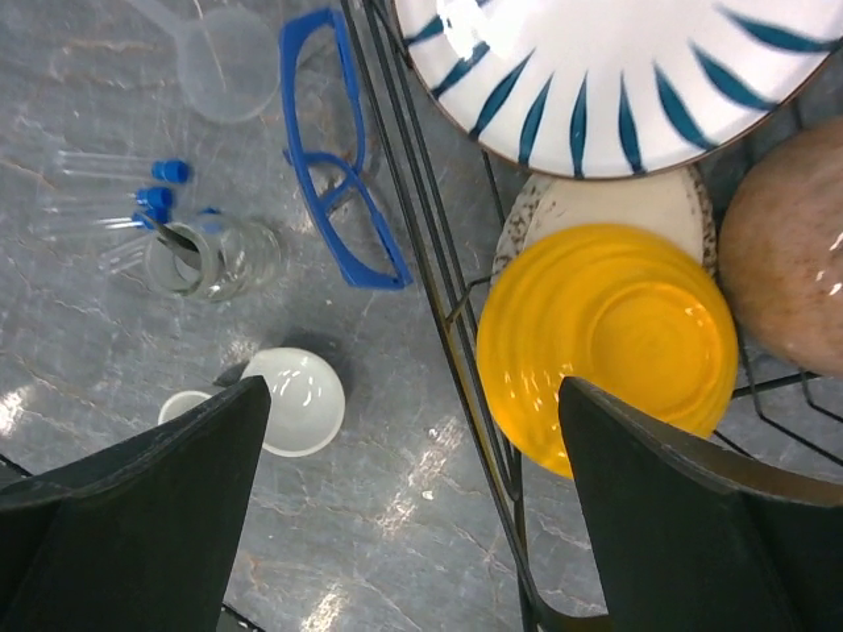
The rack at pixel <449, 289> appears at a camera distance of 29.9 centimeters.
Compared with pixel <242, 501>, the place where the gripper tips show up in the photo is higher.
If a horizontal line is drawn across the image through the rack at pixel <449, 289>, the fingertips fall below it.
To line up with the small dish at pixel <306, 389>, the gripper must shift left.
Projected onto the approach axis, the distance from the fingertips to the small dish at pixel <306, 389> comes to 8.5 centimeters.
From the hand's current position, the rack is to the right.
